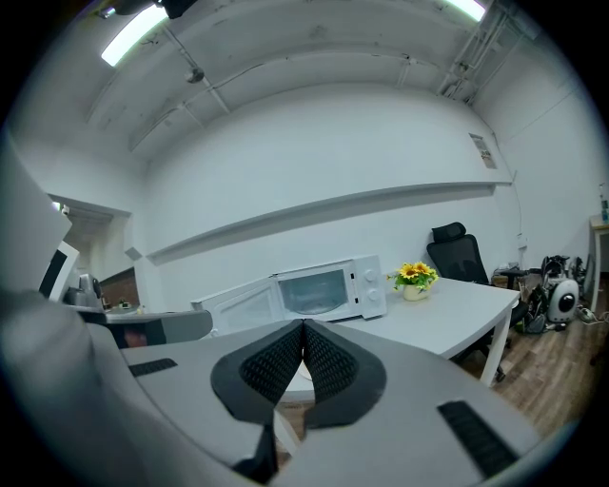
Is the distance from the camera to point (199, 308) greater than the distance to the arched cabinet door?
arched cabinet door not visible
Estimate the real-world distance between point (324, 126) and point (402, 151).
~803 millimetres
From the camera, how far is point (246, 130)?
~1274 millimetres
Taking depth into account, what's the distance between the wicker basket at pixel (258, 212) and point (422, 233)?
wicker basket not found
